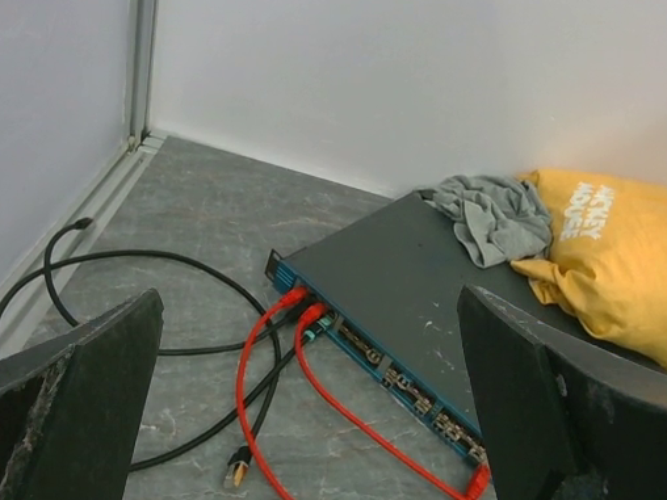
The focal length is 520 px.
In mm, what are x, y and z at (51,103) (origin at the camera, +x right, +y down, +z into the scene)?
(-309, -161, 546)

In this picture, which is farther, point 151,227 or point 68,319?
point 151,227

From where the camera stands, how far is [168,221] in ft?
2.121

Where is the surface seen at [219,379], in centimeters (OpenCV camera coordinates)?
(-11.1, 12.7, 50.1)

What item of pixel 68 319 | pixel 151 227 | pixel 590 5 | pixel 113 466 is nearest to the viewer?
pixel 113 466

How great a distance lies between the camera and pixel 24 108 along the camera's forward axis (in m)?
0.494

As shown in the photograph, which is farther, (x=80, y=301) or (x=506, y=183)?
(x=506, y=183)

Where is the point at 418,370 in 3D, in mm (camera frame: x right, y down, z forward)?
(85, 122, 527)

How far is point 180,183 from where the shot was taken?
2.336 feet

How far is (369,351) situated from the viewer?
54.5 cm

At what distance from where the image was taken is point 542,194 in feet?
2.483

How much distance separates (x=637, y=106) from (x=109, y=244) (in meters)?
0.747

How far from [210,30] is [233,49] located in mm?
40

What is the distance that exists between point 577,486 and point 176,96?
81.4cm

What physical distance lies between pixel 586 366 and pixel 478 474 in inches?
17.63

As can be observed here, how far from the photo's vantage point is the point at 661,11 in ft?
2.203

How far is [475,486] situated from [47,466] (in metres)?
0.470

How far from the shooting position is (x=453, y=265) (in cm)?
67.9

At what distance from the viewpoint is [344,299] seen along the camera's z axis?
1.873 ft

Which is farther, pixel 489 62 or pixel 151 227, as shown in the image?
pixel 489 62

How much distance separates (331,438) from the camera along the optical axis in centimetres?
49.0

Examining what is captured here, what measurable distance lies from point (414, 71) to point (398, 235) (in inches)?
9.70

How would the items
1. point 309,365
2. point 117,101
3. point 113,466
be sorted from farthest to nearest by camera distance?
1. point 117,101
2. point 309,365
3. point 113,466
